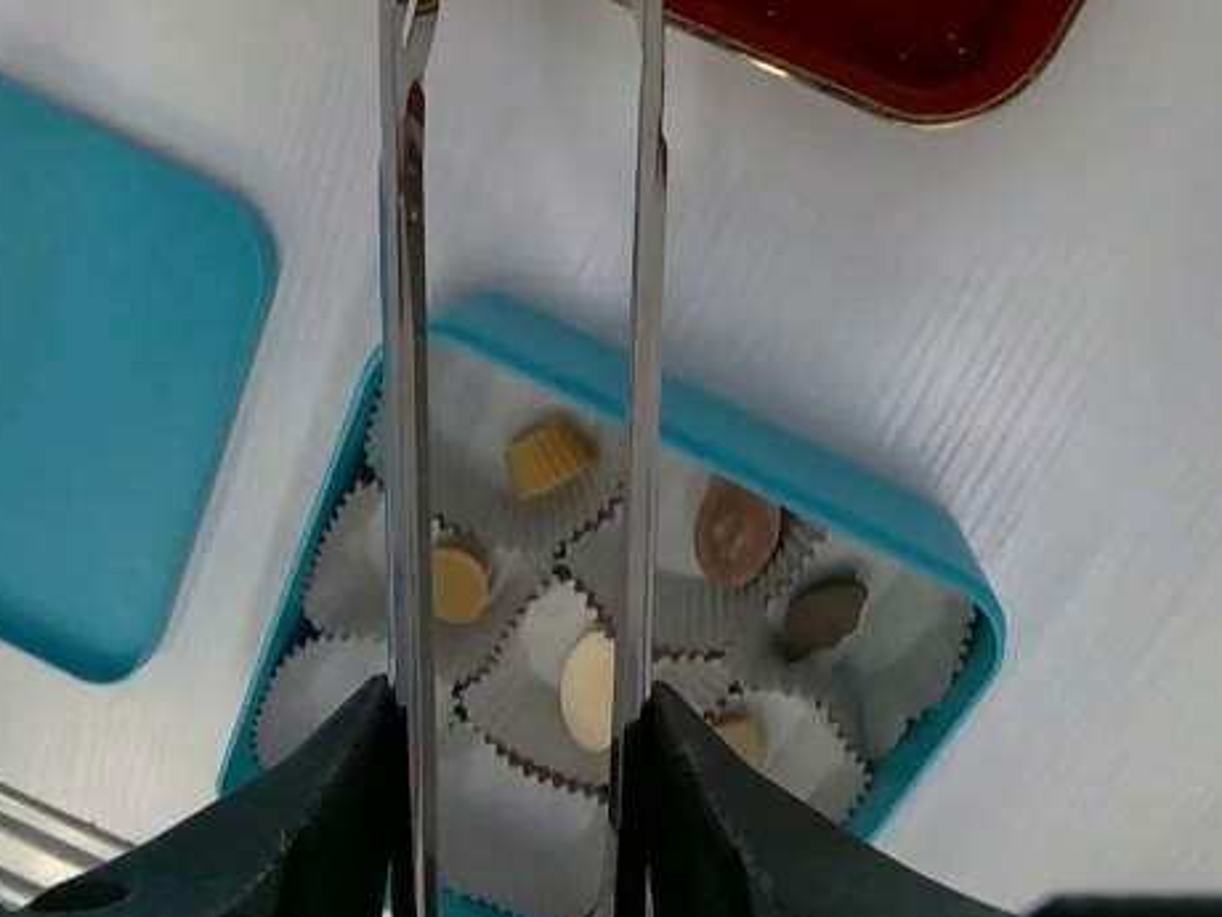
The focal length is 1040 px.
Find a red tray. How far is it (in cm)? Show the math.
Pixel: (915, 27)
Edges: (689, 29), (1066, 29)
Size in the image = 1066 - 689 = 377 px
Actual size ≈ 8.9 cm
Depth = focal length * actual size / size in the image = 1040 * 8.9 / 377 = 24.6 cm
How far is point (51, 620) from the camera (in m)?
0.386
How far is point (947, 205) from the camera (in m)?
0.279
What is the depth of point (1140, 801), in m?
0.337
